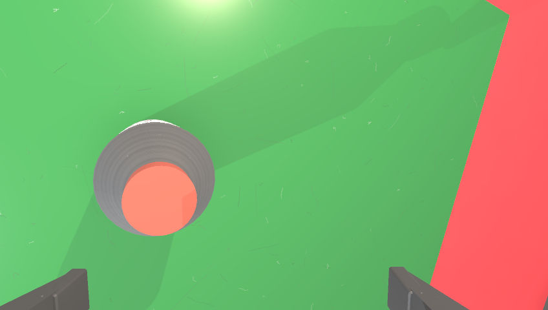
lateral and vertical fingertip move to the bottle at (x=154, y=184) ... Left 0.04 meters and up 0.03 meters.
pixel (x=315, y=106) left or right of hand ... Right.
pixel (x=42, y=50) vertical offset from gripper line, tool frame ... Up 0.11 meters.
